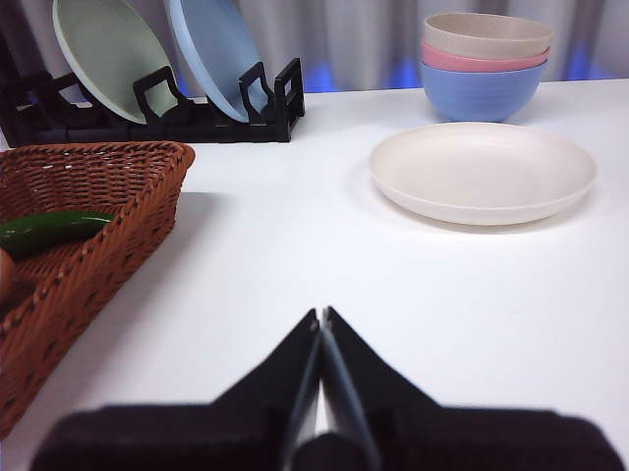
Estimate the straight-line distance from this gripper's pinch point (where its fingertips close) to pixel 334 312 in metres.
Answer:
0.012

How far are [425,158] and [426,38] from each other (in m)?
0.159

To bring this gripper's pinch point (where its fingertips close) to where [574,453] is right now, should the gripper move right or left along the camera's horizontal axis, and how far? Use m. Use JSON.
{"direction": "right", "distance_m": 0.030}

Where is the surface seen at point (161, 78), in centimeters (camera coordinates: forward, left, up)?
(62.9, 22.7, 22.1)

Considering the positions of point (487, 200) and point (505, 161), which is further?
point (505, 161)

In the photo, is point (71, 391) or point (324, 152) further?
point (324, 152)

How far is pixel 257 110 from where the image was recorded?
0.613 metres

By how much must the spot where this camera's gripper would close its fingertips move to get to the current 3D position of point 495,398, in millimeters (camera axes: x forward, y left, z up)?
(109, -89, -56)

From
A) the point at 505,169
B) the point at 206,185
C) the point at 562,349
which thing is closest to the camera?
the point at 562,349

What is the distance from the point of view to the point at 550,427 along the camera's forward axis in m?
0.056

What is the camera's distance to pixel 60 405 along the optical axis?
24.9 cm

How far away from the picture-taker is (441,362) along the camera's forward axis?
0.835 feet

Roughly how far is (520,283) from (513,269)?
1.6cm

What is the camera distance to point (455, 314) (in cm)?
28.5

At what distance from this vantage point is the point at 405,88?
752 millimetres

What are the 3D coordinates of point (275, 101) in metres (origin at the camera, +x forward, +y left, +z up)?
(0.554, 0.058, 0.166)

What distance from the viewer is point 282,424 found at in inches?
2.81

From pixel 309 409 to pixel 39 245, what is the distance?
1.075ft

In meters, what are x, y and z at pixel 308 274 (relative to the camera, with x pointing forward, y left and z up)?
(0.333, 0.011, -0.030)

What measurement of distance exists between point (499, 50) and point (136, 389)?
18.37 inches

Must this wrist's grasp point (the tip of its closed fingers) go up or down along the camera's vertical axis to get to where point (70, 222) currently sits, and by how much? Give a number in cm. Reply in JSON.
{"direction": "up", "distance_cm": 3.9}

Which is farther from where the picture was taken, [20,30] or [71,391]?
[20,30]

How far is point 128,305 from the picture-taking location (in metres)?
0.318

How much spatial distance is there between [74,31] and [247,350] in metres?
0.497

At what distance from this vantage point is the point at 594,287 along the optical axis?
297mm

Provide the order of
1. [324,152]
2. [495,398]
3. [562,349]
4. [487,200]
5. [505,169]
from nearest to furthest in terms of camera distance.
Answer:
[495,398] < [562,349] < [487,200] < [505,169] < [324,152]

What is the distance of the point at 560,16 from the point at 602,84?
0.124 metres
